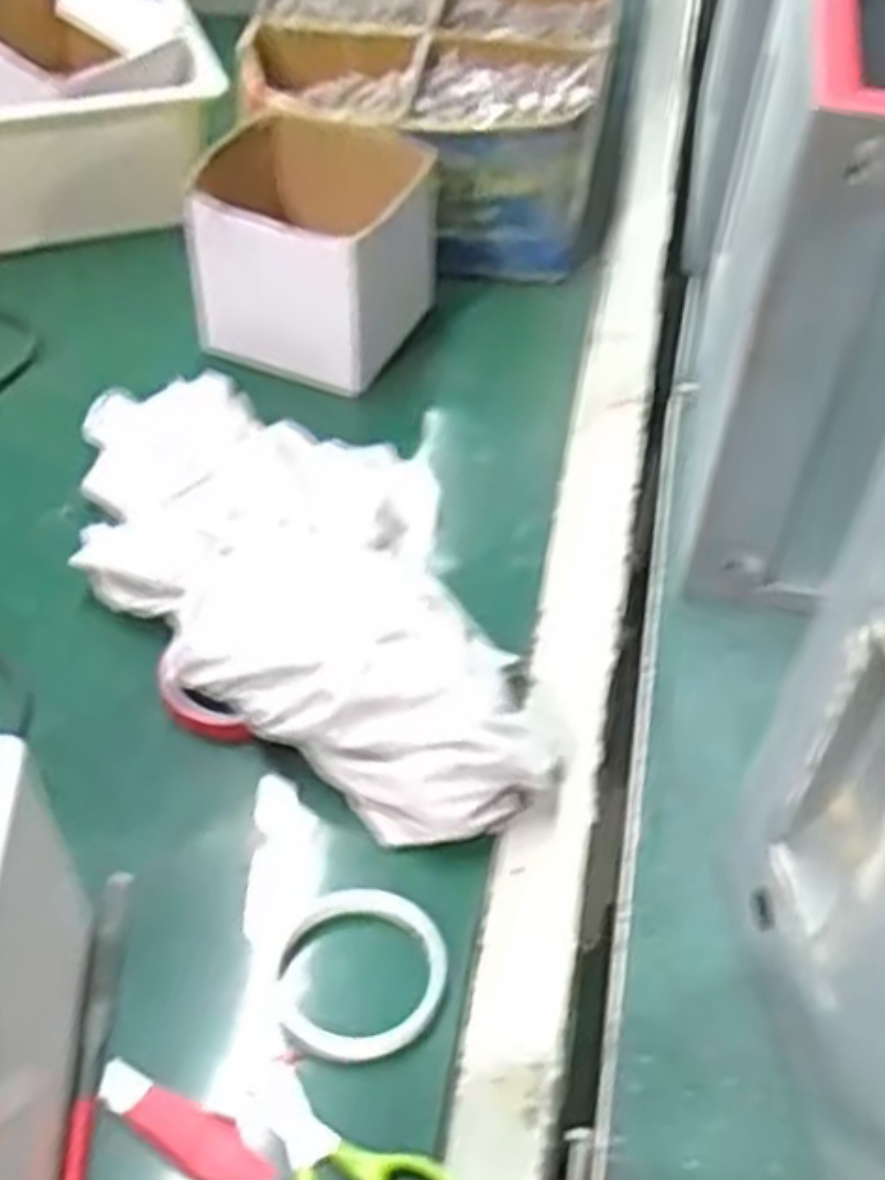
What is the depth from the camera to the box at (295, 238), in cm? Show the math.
Opposite edges: (309, 118), (311, 387)
Physical size across the line of sight ≈ 18.8 cm
Size in pixels = √((311 − 309)² + (387 − 118)²) = 269 px
Focal length ≈ 1280 px
Distance from the camera = focal length × physical size / size in pixels = 1280 × 18.8 / 269 = 89.5 cm
